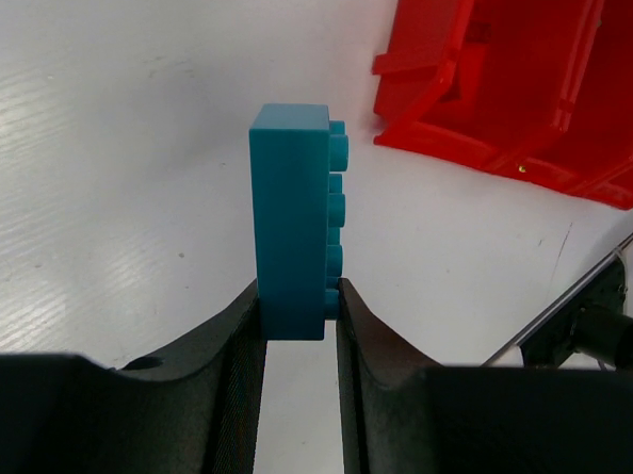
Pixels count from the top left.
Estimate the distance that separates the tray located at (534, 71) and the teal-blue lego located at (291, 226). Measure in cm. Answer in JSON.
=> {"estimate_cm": 28.6}
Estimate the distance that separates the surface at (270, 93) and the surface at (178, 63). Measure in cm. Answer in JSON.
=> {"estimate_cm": 5.9}
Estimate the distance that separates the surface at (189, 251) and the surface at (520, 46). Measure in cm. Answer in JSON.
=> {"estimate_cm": 29.3}
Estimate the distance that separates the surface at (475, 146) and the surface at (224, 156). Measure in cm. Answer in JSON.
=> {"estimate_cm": 18.7}
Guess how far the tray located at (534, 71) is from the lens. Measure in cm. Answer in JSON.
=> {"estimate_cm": 30.8}
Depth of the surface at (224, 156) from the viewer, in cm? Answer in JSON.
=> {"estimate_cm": 26.8}
